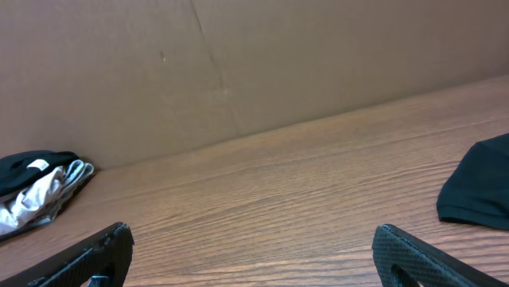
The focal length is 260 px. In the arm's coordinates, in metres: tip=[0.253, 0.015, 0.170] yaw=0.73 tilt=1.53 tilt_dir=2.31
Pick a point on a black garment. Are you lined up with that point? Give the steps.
Black garment: pixel (472, 202)
Where the gripper would land if lowered straight down: below the picture
Offset right in the picture ≈ 0.204 m
Offset up in the picture ≈ 0.158 m
Picture right, in the arm's axes = (cos(yaw), sin(yaw)) = (cos(0.73), sin(0.73)) = (0.745, 0.667)
Picture up, in the arm's axes = (-sin(yaw), cos(yaw)) = (-0.667, 0.745)
Move = offset right * picture right + offset up * picture up = 0.204 * (0.745, 0.667) + 0.158 * (-0.667, 0.745) = (0.047, 0.254) m
New position = tip + move = (0.253, 0.015) + (0.047, 0.254) = (0.300, 0.269) m
Distance to move = sqrt(0.047^2 + 0.254^2) = 0.258 m
Lined up (within 0.02 m)? 0.258 >= 0.02, so no
